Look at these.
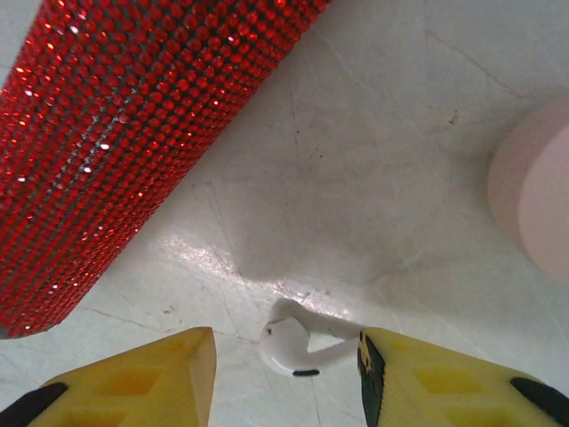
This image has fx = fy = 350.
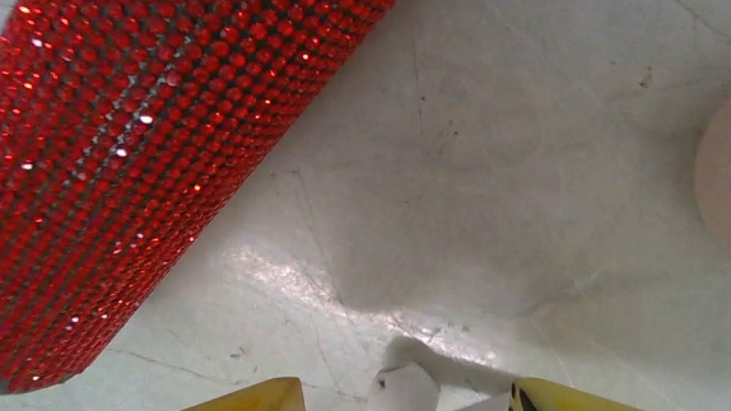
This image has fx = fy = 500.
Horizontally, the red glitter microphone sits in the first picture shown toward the left.
